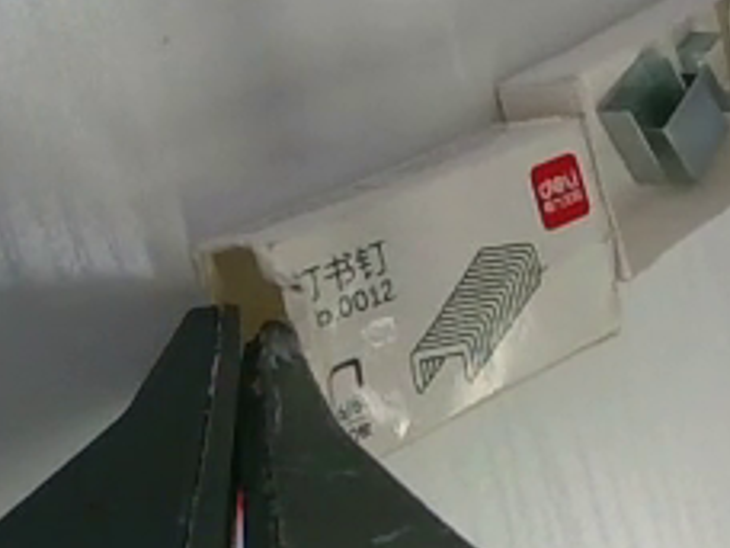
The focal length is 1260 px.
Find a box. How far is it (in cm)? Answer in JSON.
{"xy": [456, 270], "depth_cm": 14.9}
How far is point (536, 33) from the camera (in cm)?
17.7
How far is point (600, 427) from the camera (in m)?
0.19
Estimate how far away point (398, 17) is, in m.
0.16
